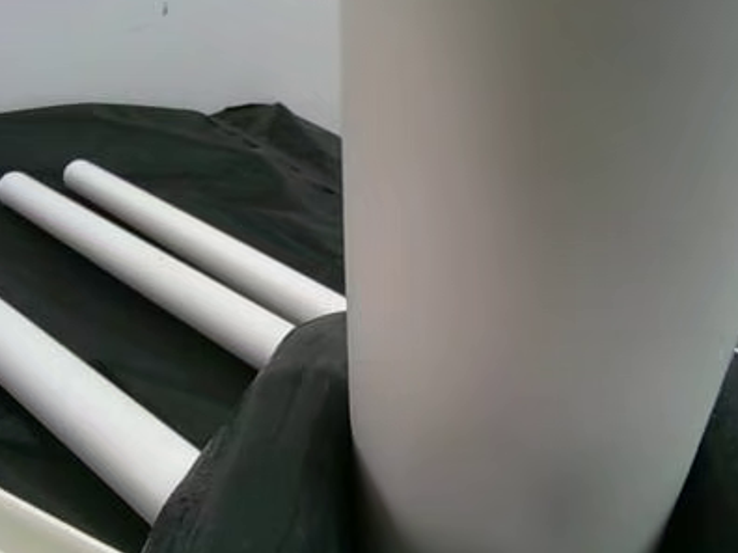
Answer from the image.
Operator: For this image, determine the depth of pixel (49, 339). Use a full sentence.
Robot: The distance between the camera and pixel (49, 339) comes out to 46.1cm.
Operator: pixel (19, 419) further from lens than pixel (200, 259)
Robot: No
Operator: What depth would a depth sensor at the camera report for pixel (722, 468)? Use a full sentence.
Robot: Relative to the camera, pixel (722, 468) sits at a depth of 5.9cm.
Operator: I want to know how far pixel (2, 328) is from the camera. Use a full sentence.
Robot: In this image, the depth of pixel (2, 328) is roughly 45.9cm.
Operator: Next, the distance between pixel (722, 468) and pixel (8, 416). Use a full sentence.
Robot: As the crow flies, pixel (722, 468) to pixel (8, 416) is 45.2cm.
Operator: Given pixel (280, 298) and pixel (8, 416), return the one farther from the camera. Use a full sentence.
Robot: For pixel (280, 298) versus pixel (8, 416), the deeper object is pixel (280, 298).
